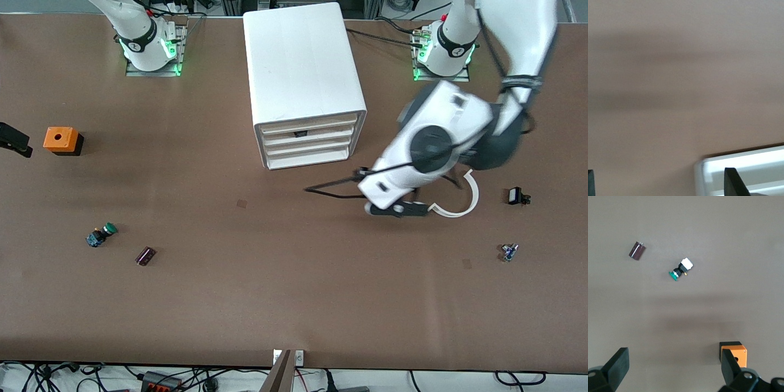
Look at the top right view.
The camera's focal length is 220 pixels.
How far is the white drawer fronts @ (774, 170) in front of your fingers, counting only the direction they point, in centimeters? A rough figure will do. It's 24 centimeters.
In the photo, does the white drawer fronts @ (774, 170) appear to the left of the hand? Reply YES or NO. NO
